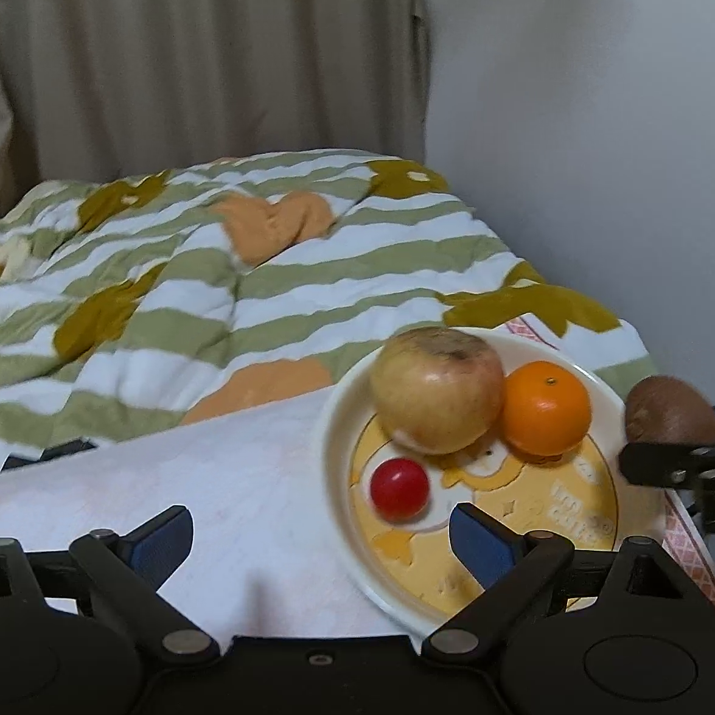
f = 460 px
distance camera to the small round red tomato near <400, 482> = 215 millimetres
distance camera to the striped flowered quilt near <123, 309> = 600 millimetres
the small round red tomato near <400, 482> grasp width = 29 millimetres
the small round red tomato near <400, 482> to the striped flowered quilt near <123, 309> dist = 533 millimetres
